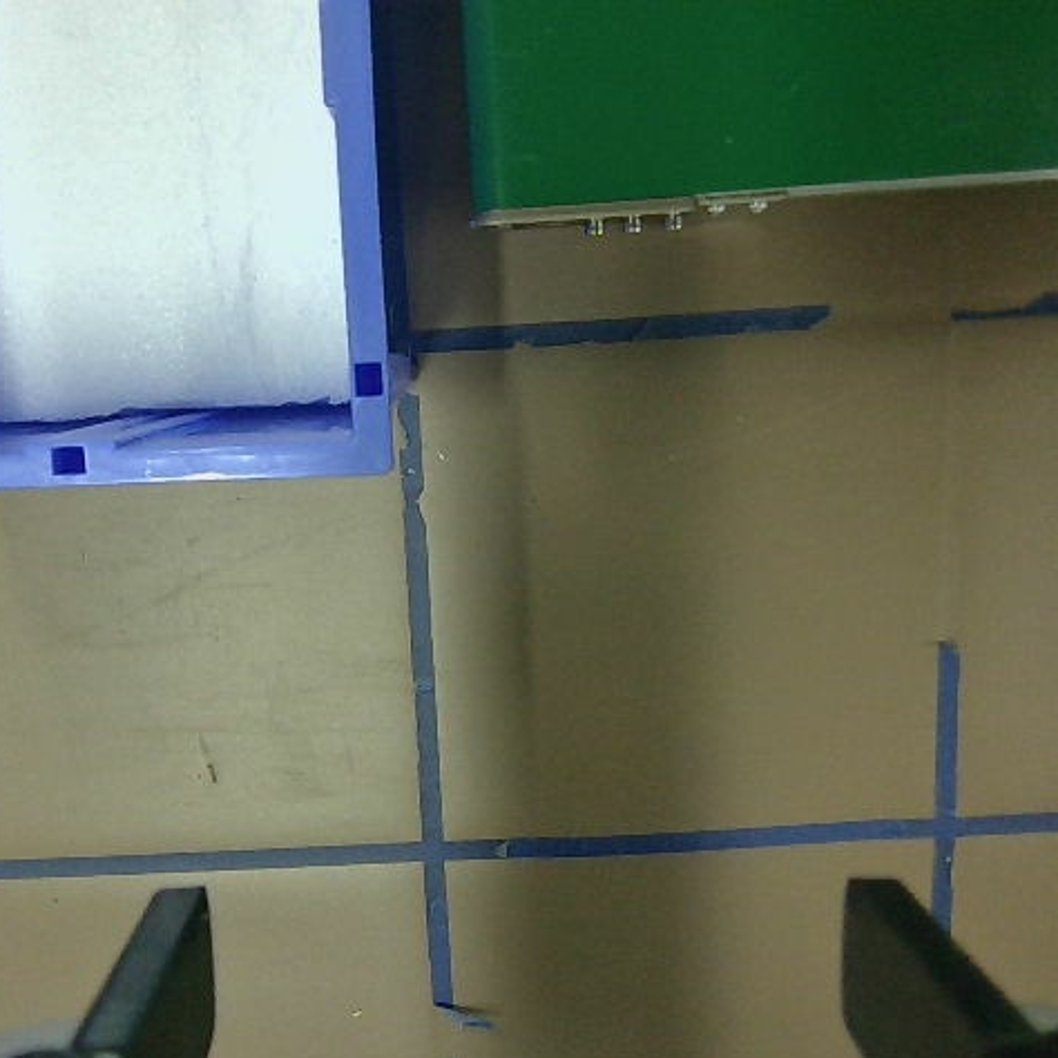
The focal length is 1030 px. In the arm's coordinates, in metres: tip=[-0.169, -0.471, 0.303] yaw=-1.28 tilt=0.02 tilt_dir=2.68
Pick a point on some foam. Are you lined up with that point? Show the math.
Foam: pixel (137, 150)
Where the gripper would land: (480, 578)
Gap right in the picture ≈ -0.134 m
Gap up in the picture ≈ 0.181 m
Picture right, in the arm's axes = (cos(yaw), sin(yaw)) = (cos(-1.28), sin(-1.28)) = (0.287, -0.958)
Picture up, in the arm's axes = (-sin(yaw), cos(yaw)) = (0.958, 0.287)
Move = gap right · picture right + gap up · picture up = -0.134 · (0.287, -0.958) + 0.181 · (0.958, 0.287) = (0.135, 0.180) m
Target = tip + move = (-0.169, -0.471) + (0.135, 0.180) = (-0.034, -0.291) m
Length of the move = √(0.135² + 0.180²) = 0.225 m
Lined up (within 0.02 m)? 0.225 ≥ 0.02, so no
